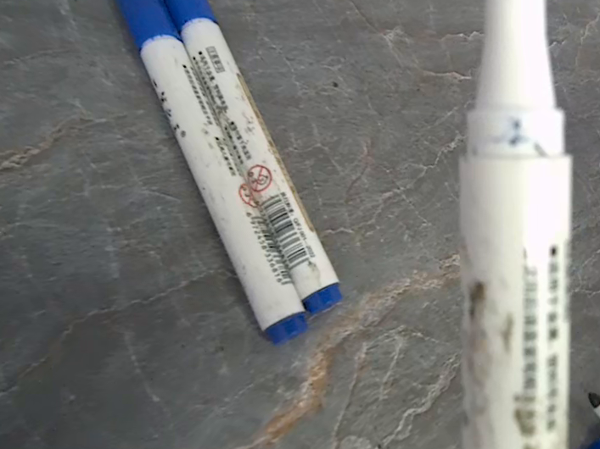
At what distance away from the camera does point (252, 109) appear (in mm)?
217

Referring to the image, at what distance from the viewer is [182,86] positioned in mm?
214

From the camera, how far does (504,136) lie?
5.8cm

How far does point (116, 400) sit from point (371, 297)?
0.270 ft

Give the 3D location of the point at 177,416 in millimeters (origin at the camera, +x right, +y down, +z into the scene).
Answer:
(-33, 54, 192)

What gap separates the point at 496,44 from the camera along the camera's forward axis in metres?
0.060

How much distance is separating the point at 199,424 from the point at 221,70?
109 mm

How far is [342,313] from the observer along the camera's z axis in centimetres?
21.1

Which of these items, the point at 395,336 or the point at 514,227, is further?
the point at 395,336

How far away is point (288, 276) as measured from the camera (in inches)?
7.91

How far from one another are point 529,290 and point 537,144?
1.5 cm

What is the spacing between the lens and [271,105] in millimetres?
233

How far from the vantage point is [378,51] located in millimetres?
252

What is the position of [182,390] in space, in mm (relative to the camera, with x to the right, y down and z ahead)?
(-32, 48, 195)

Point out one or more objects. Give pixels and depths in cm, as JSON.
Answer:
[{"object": "uncapped white pen", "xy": [515, 307], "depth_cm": 5.8}]

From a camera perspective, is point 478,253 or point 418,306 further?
point 418,306

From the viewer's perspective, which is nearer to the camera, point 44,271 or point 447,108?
point 44,271

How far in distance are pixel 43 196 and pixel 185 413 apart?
0.074 m
